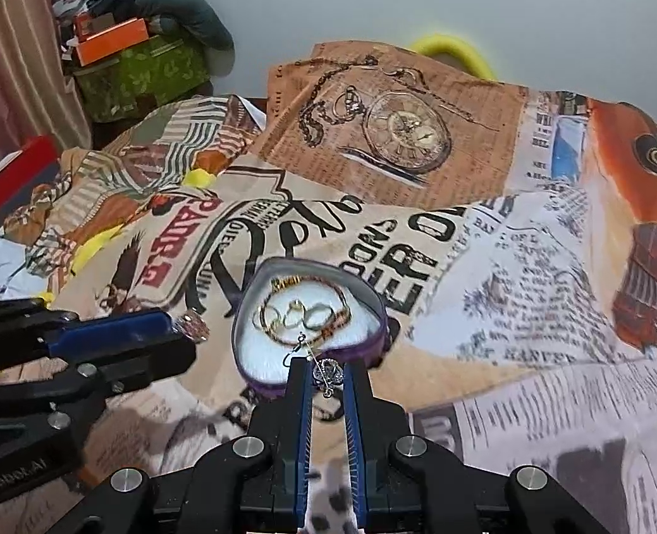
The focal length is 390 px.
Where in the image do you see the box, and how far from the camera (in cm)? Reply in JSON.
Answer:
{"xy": [248, 363], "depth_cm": 23.3}

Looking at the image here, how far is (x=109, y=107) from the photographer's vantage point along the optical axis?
138.0 cm

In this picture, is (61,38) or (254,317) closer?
(254,317)

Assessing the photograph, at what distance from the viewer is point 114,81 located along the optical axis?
124.9cm

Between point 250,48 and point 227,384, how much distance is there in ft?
5.148

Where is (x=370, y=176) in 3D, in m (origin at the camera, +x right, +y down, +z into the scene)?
(0.054, -0.114, 0.483)

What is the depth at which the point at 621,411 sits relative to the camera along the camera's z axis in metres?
0.180

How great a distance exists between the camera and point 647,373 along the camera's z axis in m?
0.201

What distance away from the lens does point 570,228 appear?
322 mm

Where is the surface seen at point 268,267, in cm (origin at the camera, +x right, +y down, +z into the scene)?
(-4.4, 0.1, 28.2)

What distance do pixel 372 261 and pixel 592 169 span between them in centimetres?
42.4

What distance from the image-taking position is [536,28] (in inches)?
37.17

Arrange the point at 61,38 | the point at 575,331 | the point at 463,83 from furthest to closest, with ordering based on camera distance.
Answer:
the point at 61,38
the point at 463,83
the point at 575,331

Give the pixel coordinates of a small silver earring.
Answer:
(328, 372)

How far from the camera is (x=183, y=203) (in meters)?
0.371

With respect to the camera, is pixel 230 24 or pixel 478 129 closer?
pixel 478 129

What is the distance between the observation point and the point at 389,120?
0.510 meters

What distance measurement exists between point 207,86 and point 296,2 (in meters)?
0.630

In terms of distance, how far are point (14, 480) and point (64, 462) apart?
19mm
